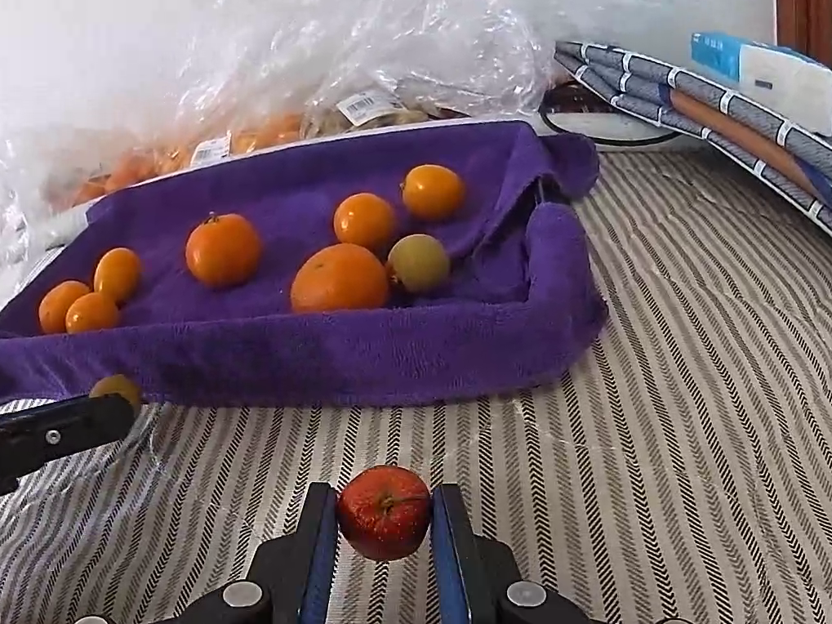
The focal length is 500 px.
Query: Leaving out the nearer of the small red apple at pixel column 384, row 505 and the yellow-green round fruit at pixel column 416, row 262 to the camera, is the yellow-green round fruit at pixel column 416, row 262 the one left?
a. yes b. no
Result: a. yes
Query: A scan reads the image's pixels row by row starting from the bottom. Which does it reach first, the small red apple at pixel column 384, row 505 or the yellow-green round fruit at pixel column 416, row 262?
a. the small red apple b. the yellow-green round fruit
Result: a. the small red apple
